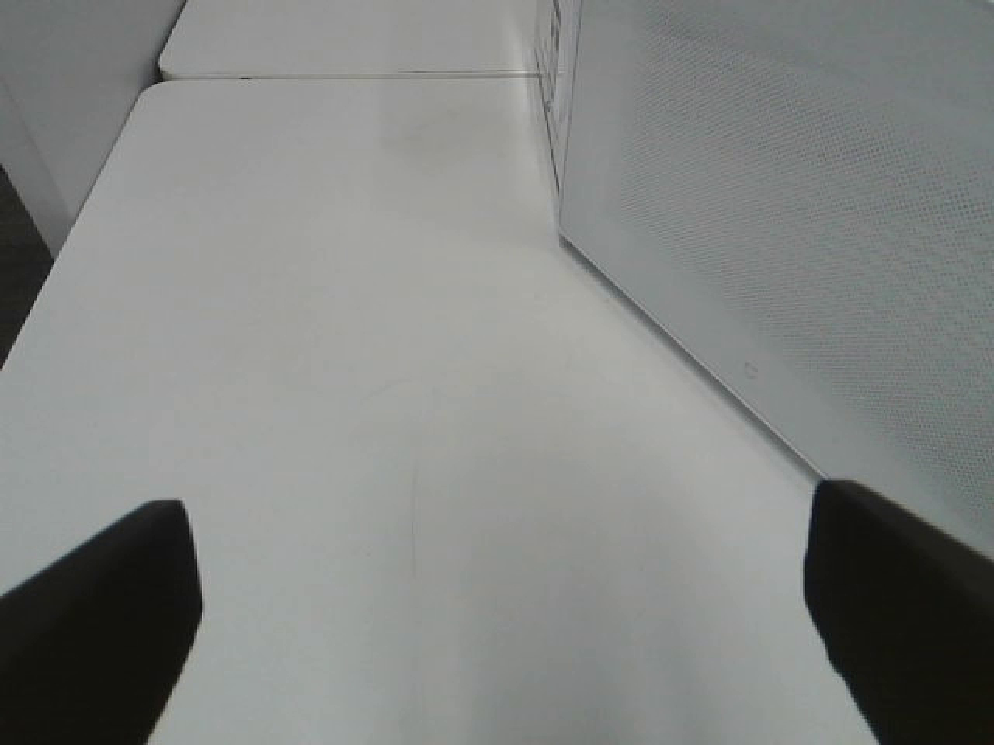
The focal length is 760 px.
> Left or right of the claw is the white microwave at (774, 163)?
Right
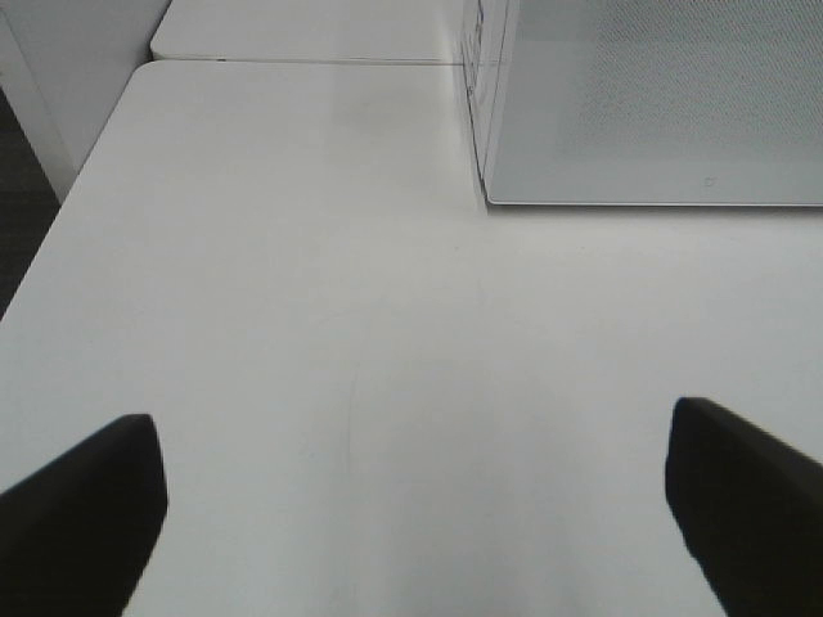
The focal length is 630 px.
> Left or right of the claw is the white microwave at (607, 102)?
Right
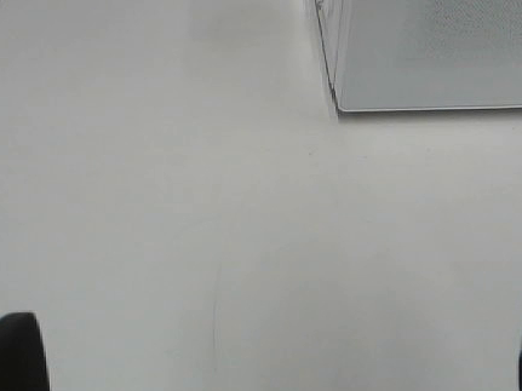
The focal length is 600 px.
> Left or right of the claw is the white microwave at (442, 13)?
Right
